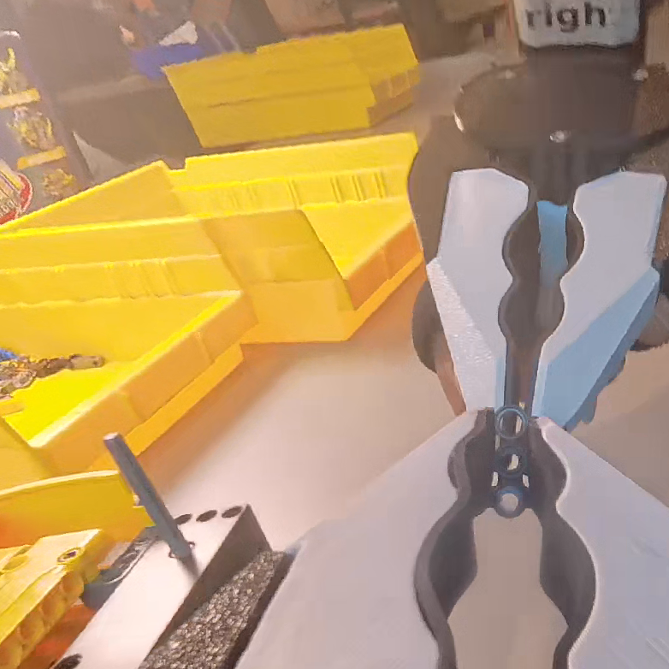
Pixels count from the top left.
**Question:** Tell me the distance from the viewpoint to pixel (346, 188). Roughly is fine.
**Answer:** The camera depth at pixel (346, 188) is 713 mm.

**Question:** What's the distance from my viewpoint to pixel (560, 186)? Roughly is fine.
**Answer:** The distance from the camera to pixel (560, 186) is 222 mm.

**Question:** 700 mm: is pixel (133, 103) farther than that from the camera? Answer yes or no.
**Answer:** Yes

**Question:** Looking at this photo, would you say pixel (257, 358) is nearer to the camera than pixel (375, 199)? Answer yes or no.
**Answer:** Yes

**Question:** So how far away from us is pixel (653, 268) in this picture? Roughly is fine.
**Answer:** Pixel (653, 268) lies at roughly 171 mm from the camera.

